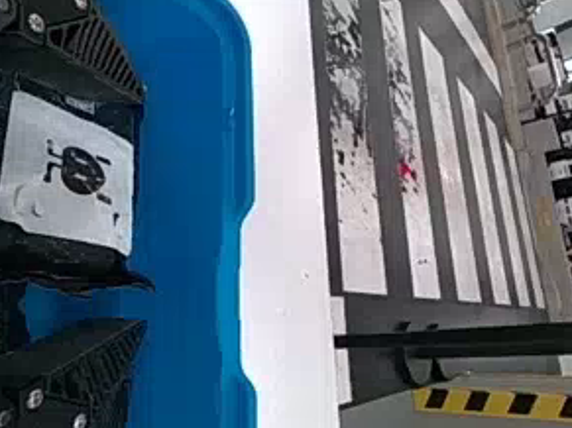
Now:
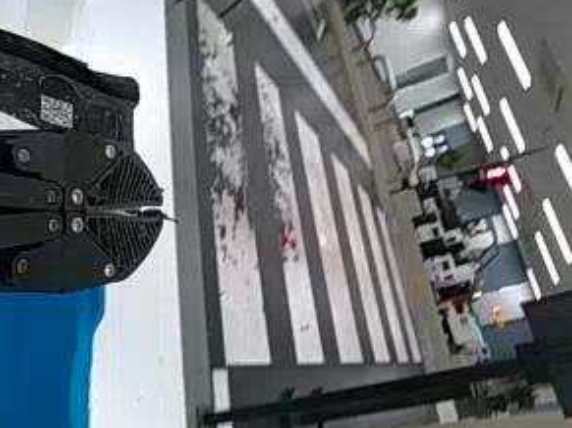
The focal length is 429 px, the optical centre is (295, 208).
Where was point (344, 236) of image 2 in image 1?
[468, 169]
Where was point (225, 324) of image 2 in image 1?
[342, 252]
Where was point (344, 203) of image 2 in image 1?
[469, 133]
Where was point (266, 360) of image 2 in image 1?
[382, 290]
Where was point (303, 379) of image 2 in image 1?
[419, 314]
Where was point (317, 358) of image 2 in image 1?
[434, 294]
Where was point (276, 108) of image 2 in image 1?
[398, 25]
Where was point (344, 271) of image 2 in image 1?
[466, 207]
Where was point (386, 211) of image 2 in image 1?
[515, 143]
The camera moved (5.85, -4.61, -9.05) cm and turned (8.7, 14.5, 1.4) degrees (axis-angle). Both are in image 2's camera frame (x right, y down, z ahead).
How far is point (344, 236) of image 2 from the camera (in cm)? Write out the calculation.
In image 1: (468, 169)
Lens distortion: small
Corrected for the turn = (468, 169) rotated by (-8.7, -14.5, -1.4) degrees = (351, 232)
Shift in x = 351 - 344 = 7 px, too small to triangulate
Depth ≈ 408.3 cm
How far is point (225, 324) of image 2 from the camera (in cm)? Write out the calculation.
In image 1: (342, 252)
Lens distortion: small
Corrected for the turn = (342, 252) rotated by (-8.7, -14.5, -1.4) degrees = (234, 320)
Shift in x = 234 - 225 = 9 px, too small to triangulate
Depth ≈ 187.1 cm
